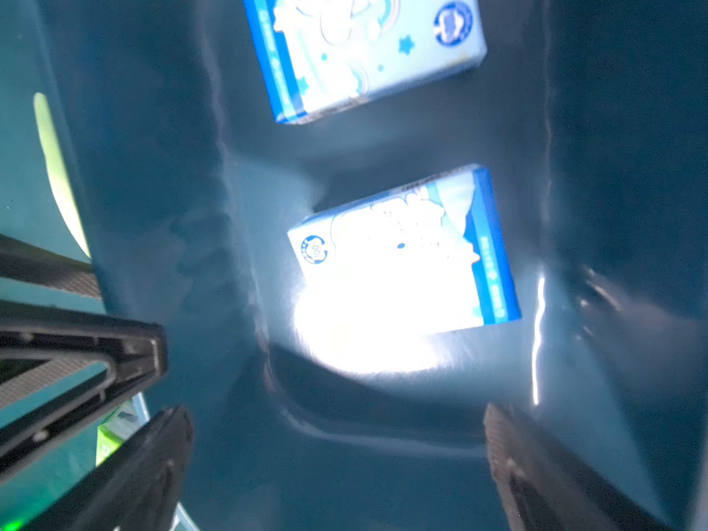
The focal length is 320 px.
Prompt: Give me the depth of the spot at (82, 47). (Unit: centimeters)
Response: About 9.8 centimeters.

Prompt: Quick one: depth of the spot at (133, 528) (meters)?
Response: About 0.076 meters.

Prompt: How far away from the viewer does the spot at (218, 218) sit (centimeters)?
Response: About 15.3 centimeters.

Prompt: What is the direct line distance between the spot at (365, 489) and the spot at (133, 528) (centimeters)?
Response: About 11.0 centimeters.

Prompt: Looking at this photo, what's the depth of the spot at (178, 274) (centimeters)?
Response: About 13.5 centimeters.

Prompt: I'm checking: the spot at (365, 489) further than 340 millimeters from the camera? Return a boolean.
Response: False

